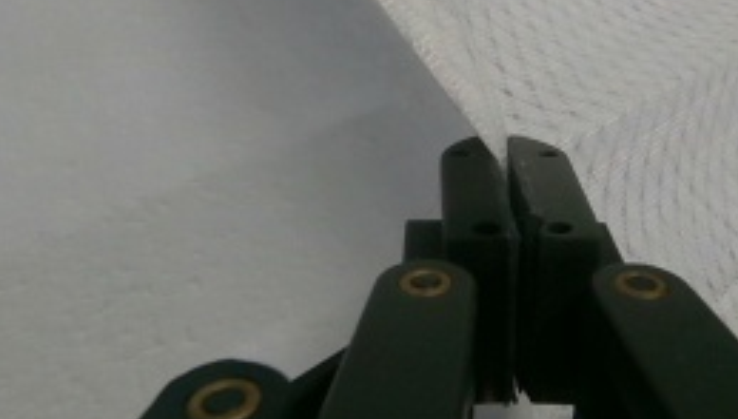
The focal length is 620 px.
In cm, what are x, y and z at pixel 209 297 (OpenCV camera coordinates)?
(-2.8, 1.6, 11.6)

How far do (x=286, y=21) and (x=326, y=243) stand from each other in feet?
0.17

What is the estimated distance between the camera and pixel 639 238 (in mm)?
140

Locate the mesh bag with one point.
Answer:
(710,35)

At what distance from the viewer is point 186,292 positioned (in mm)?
116

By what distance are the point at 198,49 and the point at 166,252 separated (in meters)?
0.04

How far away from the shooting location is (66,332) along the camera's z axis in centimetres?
11.0

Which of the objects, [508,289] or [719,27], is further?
[719,27]

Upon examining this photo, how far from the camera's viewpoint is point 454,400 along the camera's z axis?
5.8 cm

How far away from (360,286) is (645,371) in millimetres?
72

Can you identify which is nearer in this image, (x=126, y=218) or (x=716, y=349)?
(x=716, y=349)

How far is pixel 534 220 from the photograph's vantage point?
0.08 m

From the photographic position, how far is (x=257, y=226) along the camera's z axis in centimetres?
12.3

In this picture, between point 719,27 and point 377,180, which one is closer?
point 377,180

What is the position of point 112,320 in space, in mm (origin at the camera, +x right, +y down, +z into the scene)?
(-43, 19, 112)

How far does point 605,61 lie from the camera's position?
159mm

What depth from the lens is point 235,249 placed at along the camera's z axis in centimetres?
12.0

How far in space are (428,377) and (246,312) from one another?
63 millimetres
